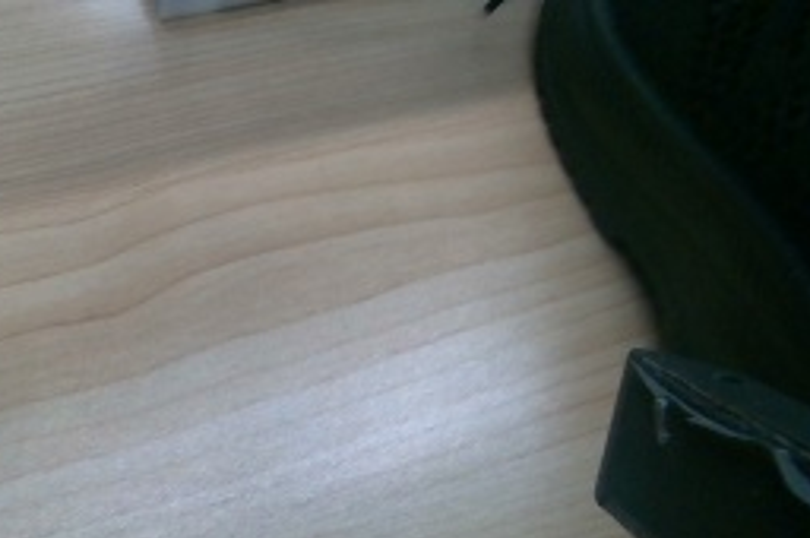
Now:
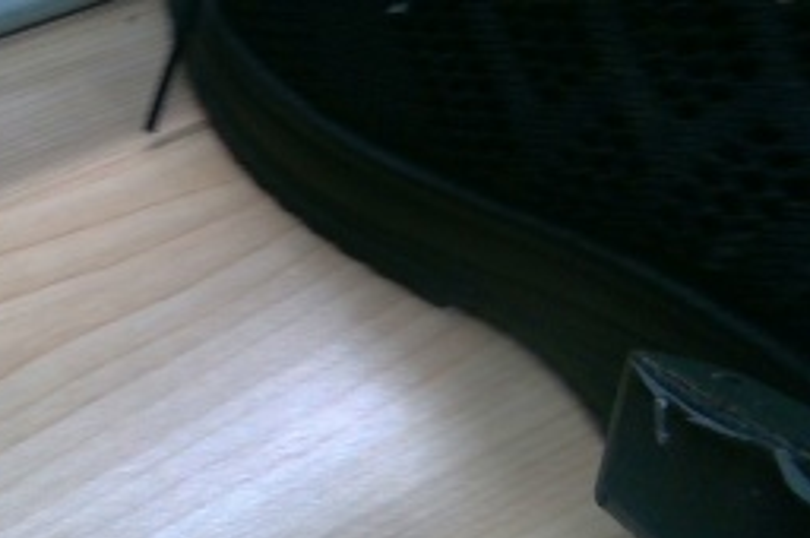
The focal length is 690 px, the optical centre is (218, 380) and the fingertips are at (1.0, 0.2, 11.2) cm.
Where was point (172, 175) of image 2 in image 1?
[520, 144]
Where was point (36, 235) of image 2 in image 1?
[400, 174]
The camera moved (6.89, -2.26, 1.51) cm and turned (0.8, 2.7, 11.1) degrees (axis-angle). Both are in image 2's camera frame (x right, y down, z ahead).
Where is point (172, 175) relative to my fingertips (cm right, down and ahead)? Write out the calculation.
Match in image 1: (520, 144)
Lens distortion: small
Without the rotation = (520, 144) rotated by (-0.8, -2.7, -11.1) degrees = (432, 109)
Parallax in x = 432 - 172 = 260 px
Pixels from centre = 432 - 218 = 214 px
Depth = (focal length * move right - pixels from centre * move ahead) / parallax = (690 * 6.89 - 214 * 1.51) / 260 = (4754.1 - 323.14) / 260 = 4430.96 / 260 = 17.0 cm
Right of the camera = (x - centre x) * depth / focal length = (172 - 218) * 17.0 / 690 = -1.1 cm
Down from the camera = (y - centre y) * depth / focal length = (175 - 380) * 17.0 / 690 = -5.1 cm
From the fingertips = (right, down, depth) - fingertips = (-1.1, -5.1, 17.0) - (1.0, 0.2, 11.2) = (-2.1, -5.3, 5.8) cm
Between the fingers? no
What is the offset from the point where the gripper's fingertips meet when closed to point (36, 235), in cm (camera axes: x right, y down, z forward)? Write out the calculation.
Match in image 1: (400, 174)
Lens distortion: small
Without the rotation = (400, 174) rotated by (-0.8, -2.7, -11.1) degrees = (324, 159)
Parallax in x = 324 - 36 = 288 px
Pixels from centre = 324 - 218 = 106 px
Depth = (focal length * move right - pixels from centre * move ahead) / parallax = (690 * 6.89 - 106 * 1.51) / 288 = (4754.1 - 160.06) / 288 = 4594.04 / 288 = 16.0 cm
Right of the camera = (x - centre x) * depth / focal length = (36 - 218) * 16.0 / 690 = -4.2 cm
Down from the camera = (y - centre y) * depth / focal length = (235 - 380) * 16.0 / 690 = -3.4 cm
From the fingertips = (right, down, depth) - fingertips = (-4.2, -3.4, 16.0) - (1.0, 0.2, 11.2) = (-5.2, -3.6, 4.8) cm
Between the fingers? no
